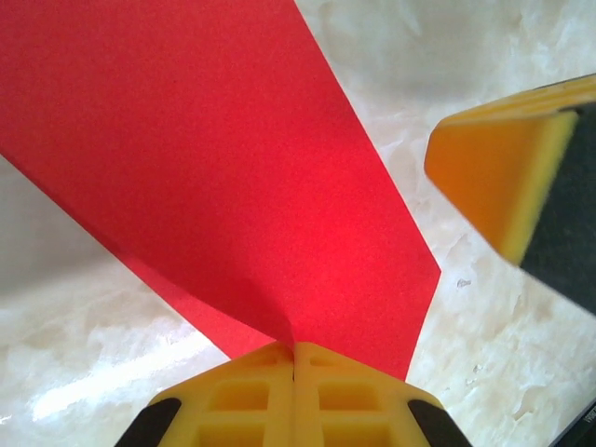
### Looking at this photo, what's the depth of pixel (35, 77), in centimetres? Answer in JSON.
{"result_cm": 10.0}

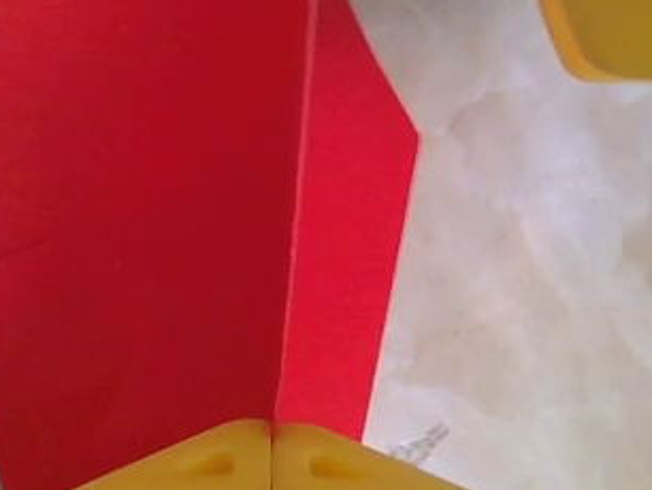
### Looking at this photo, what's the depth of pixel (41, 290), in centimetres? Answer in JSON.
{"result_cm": 12.1}

